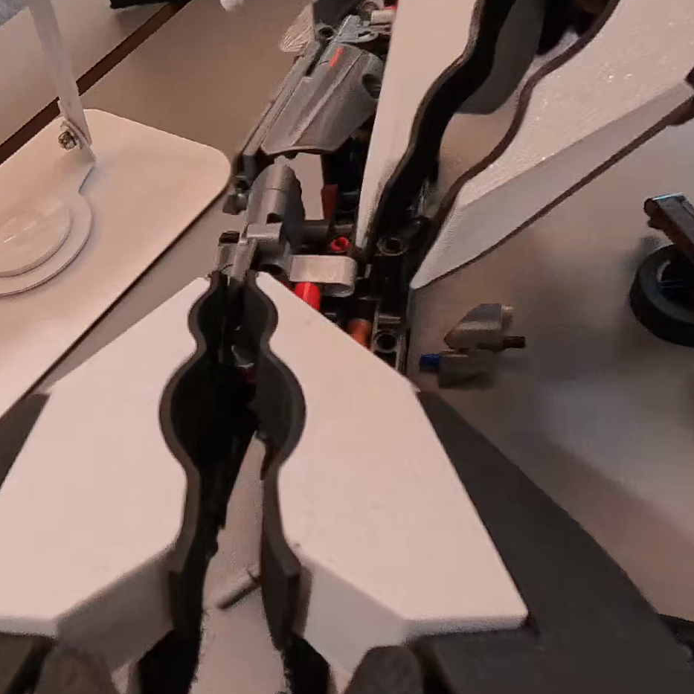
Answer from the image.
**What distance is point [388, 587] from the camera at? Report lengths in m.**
0.07

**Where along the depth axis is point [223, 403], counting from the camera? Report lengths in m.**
0.13

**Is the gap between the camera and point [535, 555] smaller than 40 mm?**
No.

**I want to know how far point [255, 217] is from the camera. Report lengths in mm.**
146

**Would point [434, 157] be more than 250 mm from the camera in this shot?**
No.

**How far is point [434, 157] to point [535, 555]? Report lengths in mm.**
104

